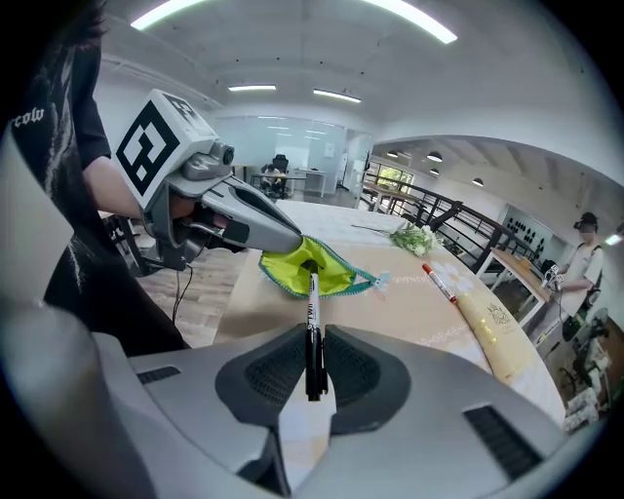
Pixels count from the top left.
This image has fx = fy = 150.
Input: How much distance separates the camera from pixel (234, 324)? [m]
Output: around 0.187 metres
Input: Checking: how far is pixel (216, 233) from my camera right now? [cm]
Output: around 11.4 centimetres
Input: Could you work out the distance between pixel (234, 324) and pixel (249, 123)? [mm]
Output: around 6063 millimetres
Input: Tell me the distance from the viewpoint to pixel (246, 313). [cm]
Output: around 20.6 centimetres
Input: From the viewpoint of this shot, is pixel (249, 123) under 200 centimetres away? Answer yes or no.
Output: no
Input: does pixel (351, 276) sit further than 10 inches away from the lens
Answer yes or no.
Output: no
